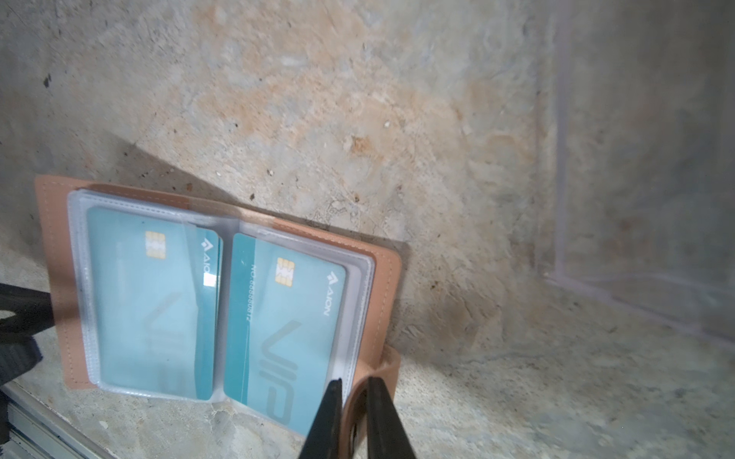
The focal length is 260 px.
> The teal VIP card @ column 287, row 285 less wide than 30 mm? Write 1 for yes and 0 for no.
0
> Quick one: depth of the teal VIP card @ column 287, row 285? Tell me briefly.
I'd estimate 117 mm.
